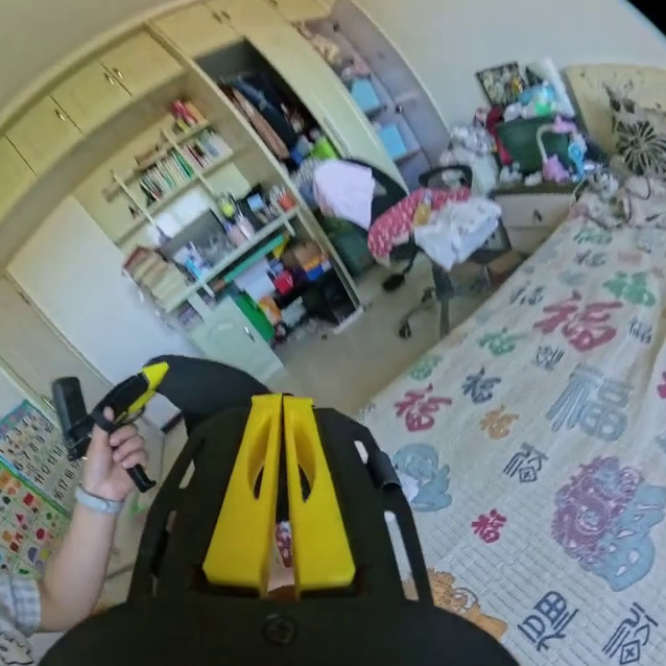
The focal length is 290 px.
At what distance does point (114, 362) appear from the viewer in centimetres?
224.5

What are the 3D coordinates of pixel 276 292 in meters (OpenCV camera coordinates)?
(-0.486, -0.359, 2.542)

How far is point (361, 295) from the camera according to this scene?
8.095 ft

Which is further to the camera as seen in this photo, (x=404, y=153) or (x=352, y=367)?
(x=404, y=153)

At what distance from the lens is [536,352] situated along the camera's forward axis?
0.588 metres

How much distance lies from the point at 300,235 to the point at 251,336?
2.915ft

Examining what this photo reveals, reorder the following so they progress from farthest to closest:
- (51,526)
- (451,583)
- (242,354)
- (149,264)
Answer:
(242,354), (149,264), (51,526), (451,583)

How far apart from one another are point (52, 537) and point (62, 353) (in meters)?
1.793

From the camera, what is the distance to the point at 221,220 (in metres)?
2.279

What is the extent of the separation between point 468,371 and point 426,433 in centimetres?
19.7

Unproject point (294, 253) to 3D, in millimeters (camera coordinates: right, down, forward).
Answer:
(-280, -623, 2260)

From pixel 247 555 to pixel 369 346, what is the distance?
74.61 inches

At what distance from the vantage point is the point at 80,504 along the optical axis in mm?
264

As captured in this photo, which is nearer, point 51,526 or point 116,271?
point 51,526

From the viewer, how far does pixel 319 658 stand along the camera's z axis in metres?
0.029

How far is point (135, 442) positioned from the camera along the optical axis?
319 millimetres

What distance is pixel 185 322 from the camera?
2.144 meters

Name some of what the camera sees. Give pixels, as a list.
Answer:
- bed [618,397]
- shirt [212,387]
